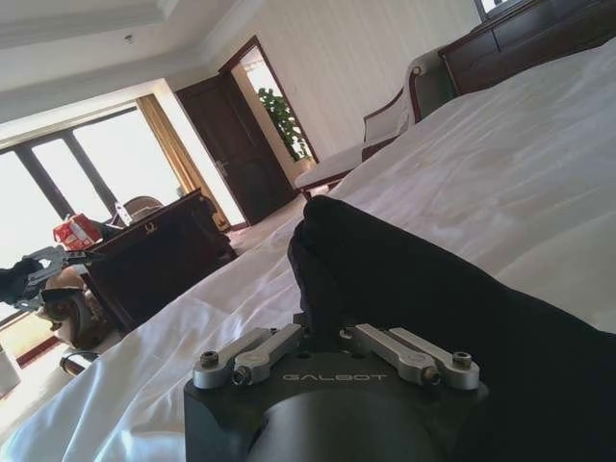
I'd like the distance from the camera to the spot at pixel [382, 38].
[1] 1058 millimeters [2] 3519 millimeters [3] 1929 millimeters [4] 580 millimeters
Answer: 2
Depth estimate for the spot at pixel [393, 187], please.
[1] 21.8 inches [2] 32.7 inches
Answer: 2
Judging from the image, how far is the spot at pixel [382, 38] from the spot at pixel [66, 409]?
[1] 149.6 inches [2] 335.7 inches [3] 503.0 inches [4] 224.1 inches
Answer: 1
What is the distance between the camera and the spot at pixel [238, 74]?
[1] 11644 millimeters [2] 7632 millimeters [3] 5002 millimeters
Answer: 3
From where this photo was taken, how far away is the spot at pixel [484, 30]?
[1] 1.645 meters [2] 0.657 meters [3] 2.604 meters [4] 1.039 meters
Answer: 3
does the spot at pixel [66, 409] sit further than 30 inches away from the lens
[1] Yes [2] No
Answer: 2
